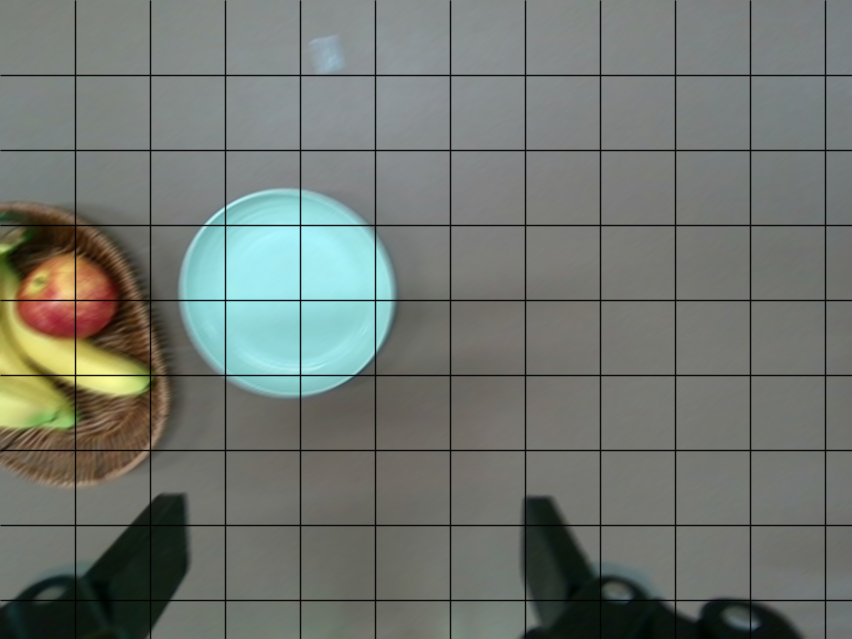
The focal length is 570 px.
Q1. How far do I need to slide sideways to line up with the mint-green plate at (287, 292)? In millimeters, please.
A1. 92 left

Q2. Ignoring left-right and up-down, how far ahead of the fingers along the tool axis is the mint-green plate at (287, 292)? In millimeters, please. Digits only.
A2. 389

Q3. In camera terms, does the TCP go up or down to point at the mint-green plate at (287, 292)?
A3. up

